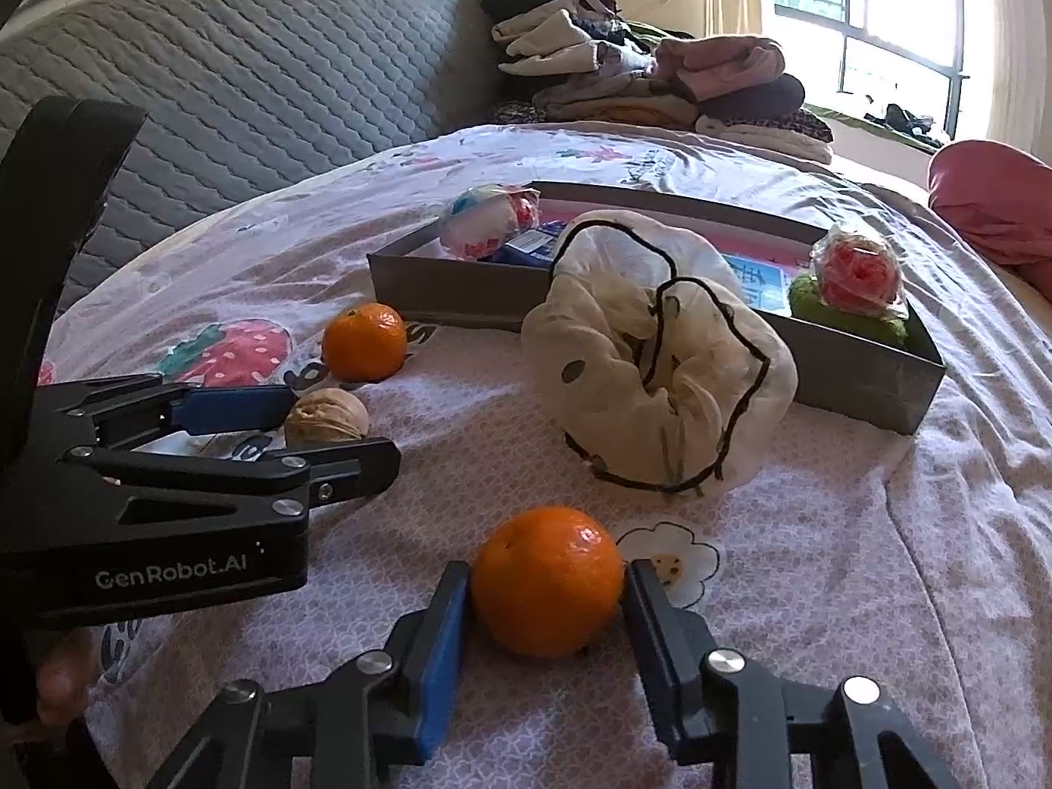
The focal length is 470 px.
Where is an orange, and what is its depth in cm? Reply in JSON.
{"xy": [546, 588], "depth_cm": 9.9}
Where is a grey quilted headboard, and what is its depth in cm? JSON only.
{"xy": [260, 110], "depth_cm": 53.5}
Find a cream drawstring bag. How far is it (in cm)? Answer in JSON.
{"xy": [663, 380], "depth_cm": 15.3}
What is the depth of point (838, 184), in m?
0.567
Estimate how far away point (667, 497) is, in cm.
14.1
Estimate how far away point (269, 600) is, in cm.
11.4
